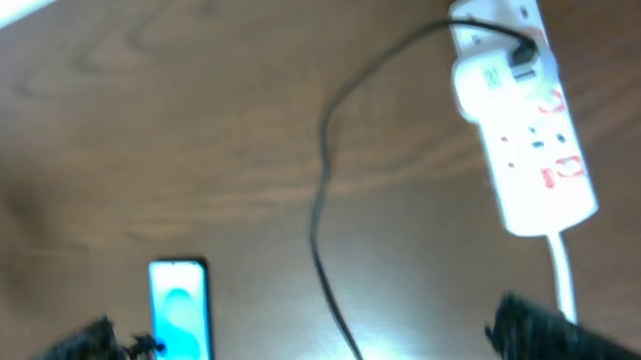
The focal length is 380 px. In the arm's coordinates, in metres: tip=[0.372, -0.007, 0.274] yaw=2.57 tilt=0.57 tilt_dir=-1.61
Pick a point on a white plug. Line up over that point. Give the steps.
White plug: at (484, 80)
Where the gripper would land: (383, 251)
Offset right in the picture ≈ 0.083 m
Offset up in the picture ≈ 0.139 m
Picture right, in the arm's axes = (cos(yaw), sin(yaw)) = (cos(2.57), sin(2.57)) = (-0.841, 0.541)
Picture up, in the arm's axes = (-sin(yaw), cos(yaw)) = (-0.541, -0.841)
Move = offset right * picture right + offset up * picture up = 0.083 * (-0.841, 0.541) + 0.139 * (-0.541, -0.841) = (-0.145, -0.072) m
Goal = tip + move = (0.372, -0.007) + (-0.145, -0.072) = (0.227, -0.079) m
Distance to move = sqrt((-0.145)^2 + (-0.072)^2) = 0.162 m
Lined up before moving (within 0.02 m)? 0.162 >= 0.02, so no
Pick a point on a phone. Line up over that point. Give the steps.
Phone: at (179, 327)
Where the gripper would land: (383, 251)
Offset right in the picture ≈ -0.229 m
Offset up in the picture ≈ -0.094 m
Picture right, in the arm's axes = (cos(yaw), sin(yaw)) = (cos(2.57), sin(2.57)) = (-0.841, 0.541)
Picture up, in the arm's axes = (-sin(yaw), cos(yaw)) = (-0.541, -0.841)
Move = offset right * picture right + offset up * picture up = -0.229 * (-0.841, 0.541) + (-0.094) * (-0.541, -0.841) = (0.243, -0.045) m
Goal = tip + move = (0.372, -0.007) + (0.243, -0.045) = (0.615, -0.052) m
Distance to move = sqrt(0.243^2 + (-0.045)^2) = 0.247 m
Lined up before moving (within 0.02 m)? 0.247 >= 0.02, so no
